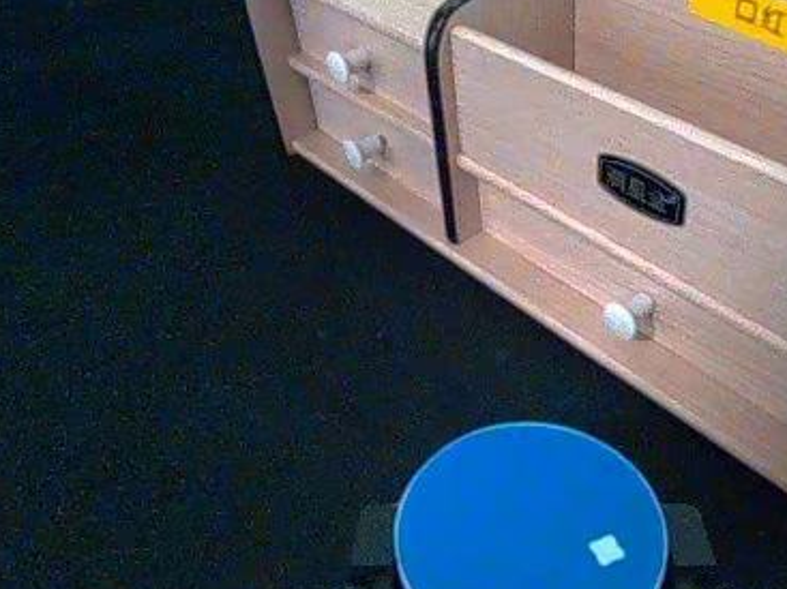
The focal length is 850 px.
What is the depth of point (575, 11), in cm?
29.5
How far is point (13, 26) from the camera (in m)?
0.504
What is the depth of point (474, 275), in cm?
30.9
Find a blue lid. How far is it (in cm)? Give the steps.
Pixel: (530, 534)
Endpoints: (395, 541), (665, 541)
Span in the image = 665 - 395 = 270 px
Physical span ≈ 4.5 cm
Distance from the camera = focal length · physical span / span in the image = 850 · 4.5 / 270 = 14.2 cm
